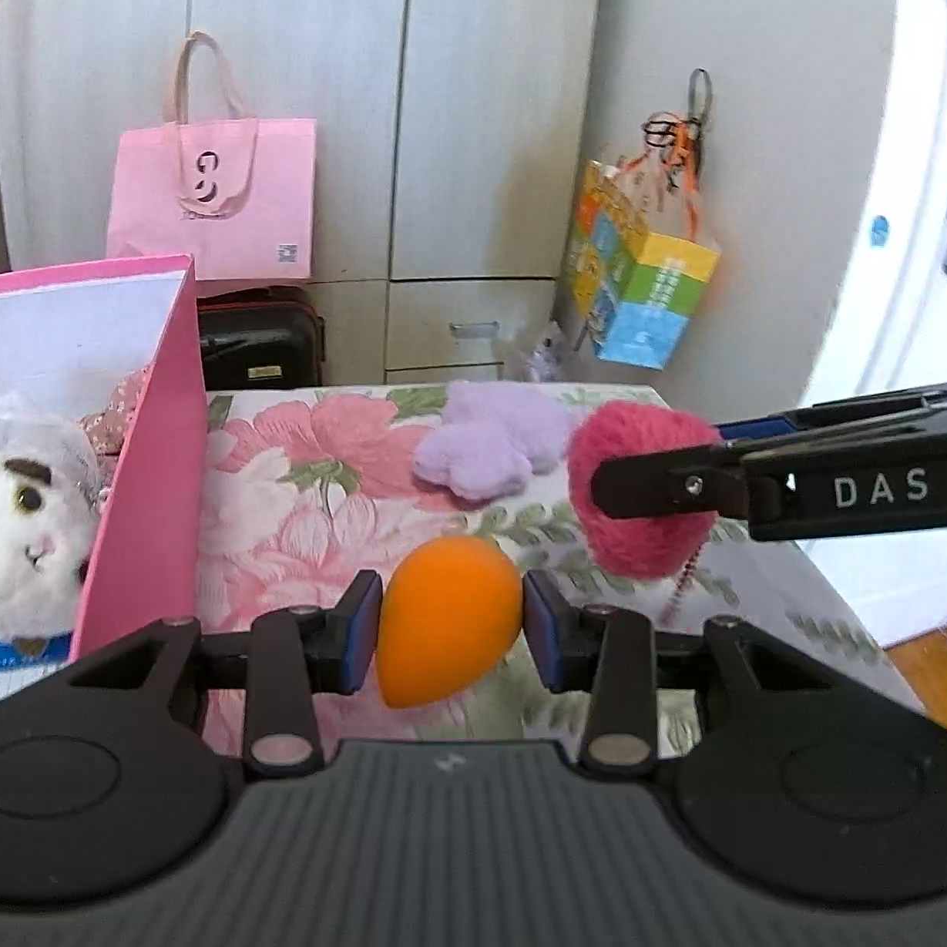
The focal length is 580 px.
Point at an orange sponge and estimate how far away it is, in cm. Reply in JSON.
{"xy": [450, 615], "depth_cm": 14.2}
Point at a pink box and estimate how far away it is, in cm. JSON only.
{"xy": [56, 334], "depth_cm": 28.2}
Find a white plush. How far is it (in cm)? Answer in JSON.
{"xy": [5, 532], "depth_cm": 14.7}
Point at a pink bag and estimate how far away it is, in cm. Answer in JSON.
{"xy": [223, 191], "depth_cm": 73.6}
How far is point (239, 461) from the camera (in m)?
0.32
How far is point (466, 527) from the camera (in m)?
0.30
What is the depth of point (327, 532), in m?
0.28
